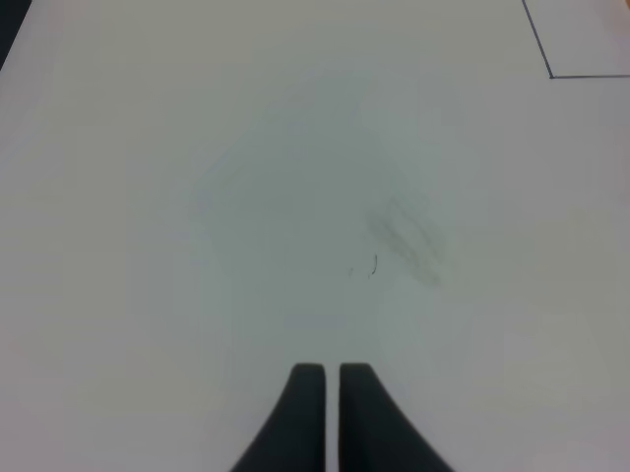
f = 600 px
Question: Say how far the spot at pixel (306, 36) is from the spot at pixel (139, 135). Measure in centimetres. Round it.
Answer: ~16 cm

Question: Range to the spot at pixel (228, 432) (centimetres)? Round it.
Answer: ~32 cm

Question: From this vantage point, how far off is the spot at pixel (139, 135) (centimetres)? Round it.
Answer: ~45 cm

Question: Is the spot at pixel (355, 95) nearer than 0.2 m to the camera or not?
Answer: no

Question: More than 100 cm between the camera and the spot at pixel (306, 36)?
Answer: no

